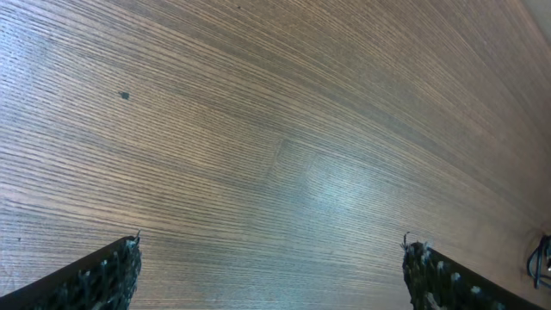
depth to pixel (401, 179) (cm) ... 31.6
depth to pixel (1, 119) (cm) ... 15.3
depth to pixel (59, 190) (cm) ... 17.2
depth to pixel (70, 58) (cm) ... 16.2
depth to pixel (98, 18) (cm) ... 16.5
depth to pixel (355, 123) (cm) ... 27.0
